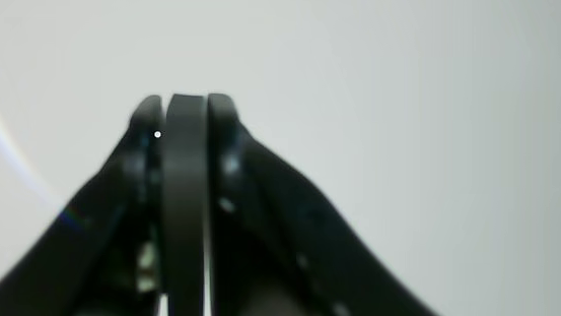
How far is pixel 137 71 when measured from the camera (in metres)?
0.268

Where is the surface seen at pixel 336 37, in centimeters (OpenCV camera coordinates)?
(2.8, -6.3, 29.3)

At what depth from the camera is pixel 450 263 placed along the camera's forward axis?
0.262 meters

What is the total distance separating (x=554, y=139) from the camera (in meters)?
0.293

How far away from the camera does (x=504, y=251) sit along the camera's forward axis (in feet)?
0.879

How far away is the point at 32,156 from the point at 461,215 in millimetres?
201

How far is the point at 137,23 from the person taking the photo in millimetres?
277

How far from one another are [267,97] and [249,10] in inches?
1.98

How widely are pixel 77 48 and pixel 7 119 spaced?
0.049 meters

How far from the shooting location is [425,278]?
0.257 m

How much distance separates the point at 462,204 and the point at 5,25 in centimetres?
23.9

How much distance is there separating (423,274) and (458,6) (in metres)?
0.148

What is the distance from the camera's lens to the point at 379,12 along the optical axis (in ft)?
0.990

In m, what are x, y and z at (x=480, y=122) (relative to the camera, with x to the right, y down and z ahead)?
(0.099, -0.018, 0.289)

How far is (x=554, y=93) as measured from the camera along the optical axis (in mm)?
301

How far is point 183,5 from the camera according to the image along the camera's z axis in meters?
0.285

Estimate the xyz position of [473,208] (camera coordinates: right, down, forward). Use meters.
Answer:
(0.090, 0.024, 0.272)

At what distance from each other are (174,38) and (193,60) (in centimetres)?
1.5
